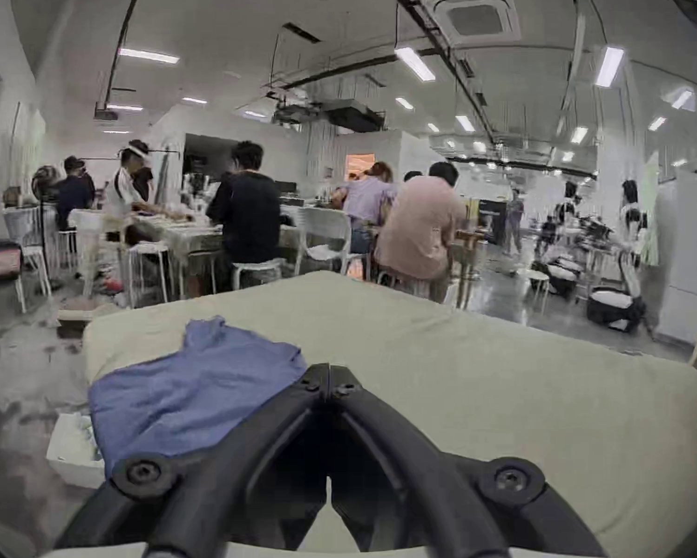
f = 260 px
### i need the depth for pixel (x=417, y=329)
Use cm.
81.3 centimeters

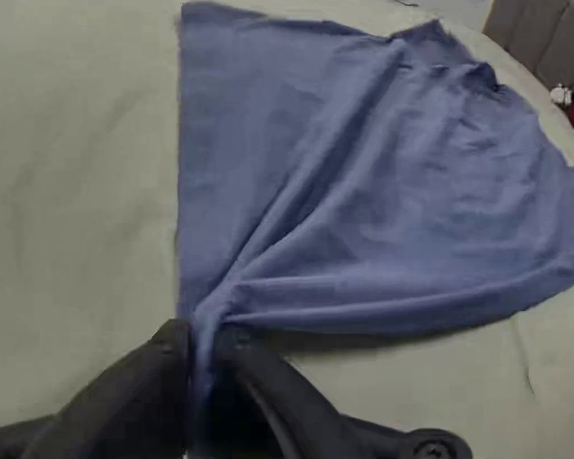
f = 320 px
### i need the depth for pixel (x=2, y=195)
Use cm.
14.6 centimeters

